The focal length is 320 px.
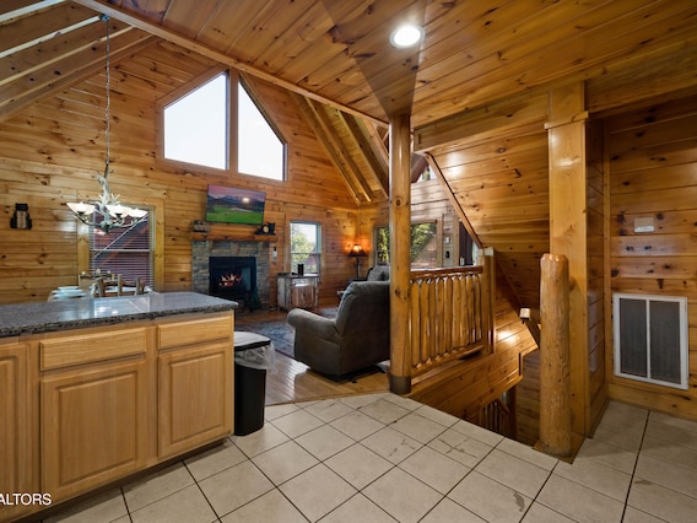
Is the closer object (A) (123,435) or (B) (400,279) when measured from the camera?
(A) (123,435)

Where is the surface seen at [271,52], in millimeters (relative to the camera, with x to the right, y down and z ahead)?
(-482, -1304, 1982)

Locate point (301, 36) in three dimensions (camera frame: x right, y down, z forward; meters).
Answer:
(-0.27, -1.29, 1.83)

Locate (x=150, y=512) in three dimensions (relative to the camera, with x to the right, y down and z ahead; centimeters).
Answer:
(-92, 116, 145)

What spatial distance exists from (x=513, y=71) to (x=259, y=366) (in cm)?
260

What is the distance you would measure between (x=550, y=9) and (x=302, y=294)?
5954mm

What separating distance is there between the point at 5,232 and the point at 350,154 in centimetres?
628

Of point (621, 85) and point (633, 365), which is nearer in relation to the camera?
point (621, 85)

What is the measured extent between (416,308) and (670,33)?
2.25 metres

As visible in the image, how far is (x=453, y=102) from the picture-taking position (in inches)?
103

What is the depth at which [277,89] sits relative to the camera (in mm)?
7073

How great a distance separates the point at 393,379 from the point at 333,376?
0.60m

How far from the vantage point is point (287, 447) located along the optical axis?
1.99m

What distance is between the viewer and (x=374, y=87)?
7.94 feet

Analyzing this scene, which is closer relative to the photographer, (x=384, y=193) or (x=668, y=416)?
(x=668, y=416)

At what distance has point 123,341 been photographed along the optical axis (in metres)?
1.56

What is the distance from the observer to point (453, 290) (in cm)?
326

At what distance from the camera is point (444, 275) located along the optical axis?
10.5 ft

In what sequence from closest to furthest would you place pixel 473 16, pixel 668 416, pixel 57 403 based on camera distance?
pixel 57 403 → pixel 473 16 → pixel 668 416

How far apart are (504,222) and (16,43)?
458 cm

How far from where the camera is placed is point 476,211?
139 inches

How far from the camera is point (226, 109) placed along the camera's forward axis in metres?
6.41

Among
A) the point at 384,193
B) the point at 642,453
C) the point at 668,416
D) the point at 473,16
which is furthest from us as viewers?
the point at 384,193
